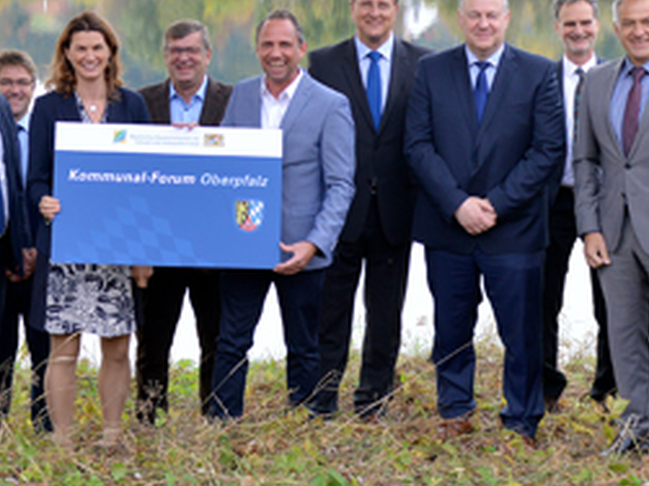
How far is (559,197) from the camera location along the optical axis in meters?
6.35

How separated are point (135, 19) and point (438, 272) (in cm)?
2293

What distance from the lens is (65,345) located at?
5171 mm

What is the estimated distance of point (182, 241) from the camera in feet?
16.9

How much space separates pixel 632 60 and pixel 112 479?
2.49 m

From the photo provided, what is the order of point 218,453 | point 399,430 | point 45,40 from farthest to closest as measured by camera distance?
1. point 45,40
2. point 399,430
3. point 218,453

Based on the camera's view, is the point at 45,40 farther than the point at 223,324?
Yes

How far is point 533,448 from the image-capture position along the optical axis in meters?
5.72

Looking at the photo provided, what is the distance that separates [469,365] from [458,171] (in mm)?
848

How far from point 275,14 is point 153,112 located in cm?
89

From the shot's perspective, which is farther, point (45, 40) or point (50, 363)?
point (45, 40)

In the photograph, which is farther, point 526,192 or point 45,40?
point 45,40

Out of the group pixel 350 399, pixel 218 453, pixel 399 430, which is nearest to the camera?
pixel 218 453

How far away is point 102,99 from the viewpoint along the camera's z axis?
5.29 metres

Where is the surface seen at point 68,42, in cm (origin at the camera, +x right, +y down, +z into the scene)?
(-98, -77, 525)

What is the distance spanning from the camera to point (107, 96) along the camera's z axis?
5.32m

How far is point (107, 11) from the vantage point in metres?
28.6

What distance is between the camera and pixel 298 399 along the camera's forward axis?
231 inches

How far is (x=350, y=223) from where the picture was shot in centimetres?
603

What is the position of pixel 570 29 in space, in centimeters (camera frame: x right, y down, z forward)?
(104, -92, 626)

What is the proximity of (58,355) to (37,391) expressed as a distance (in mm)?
804

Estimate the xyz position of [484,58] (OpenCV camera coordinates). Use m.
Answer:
(0.64, -0.75, 5.85)

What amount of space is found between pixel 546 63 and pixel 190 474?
2.26 meters
